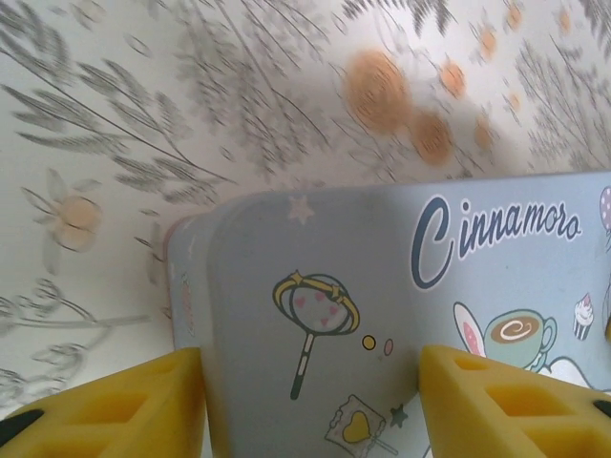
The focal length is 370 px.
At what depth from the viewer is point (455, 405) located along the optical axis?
0.238 feet

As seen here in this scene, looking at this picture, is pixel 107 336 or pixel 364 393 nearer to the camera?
pixel 364 393

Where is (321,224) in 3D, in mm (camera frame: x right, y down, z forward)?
(3, -1, 78)

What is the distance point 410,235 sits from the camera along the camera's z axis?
90 millimetres

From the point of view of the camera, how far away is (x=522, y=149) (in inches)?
9.50

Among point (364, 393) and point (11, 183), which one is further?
point (11, 183)

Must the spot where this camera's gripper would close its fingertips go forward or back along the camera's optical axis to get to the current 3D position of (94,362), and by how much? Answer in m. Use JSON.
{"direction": "forward", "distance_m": 0.029}

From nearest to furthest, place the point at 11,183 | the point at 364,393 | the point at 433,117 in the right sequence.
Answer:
1. the point at 364,393
2. the point at 11,183
3. the point at 433,117

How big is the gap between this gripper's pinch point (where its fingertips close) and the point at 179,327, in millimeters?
53

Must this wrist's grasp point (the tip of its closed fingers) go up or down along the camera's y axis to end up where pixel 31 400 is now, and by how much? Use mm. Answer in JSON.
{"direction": "down", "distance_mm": 19}

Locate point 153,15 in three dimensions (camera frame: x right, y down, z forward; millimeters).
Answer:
(-56, -77, 132)

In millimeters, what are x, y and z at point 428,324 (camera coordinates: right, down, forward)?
(30, 24, 93)

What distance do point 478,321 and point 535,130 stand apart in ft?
0.667

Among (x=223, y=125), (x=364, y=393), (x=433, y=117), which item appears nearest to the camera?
(x=364, y=393)

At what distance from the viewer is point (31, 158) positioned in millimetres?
115

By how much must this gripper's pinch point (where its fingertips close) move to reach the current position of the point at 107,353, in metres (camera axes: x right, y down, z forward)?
(-0.070, 0.007, 0.031)

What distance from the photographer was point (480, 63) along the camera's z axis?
22.1 centimetres

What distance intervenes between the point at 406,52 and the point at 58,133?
16.2 cm

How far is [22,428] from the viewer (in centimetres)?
5.9

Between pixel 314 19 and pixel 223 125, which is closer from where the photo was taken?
pixel 223 125

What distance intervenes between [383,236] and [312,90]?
0.102m

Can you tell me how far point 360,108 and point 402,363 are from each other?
12.6cm

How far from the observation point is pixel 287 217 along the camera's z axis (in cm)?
7.5

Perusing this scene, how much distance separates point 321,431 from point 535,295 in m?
0.081

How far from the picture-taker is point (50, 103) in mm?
117

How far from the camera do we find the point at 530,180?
11.7cm

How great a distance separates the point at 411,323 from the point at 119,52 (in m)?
0.129
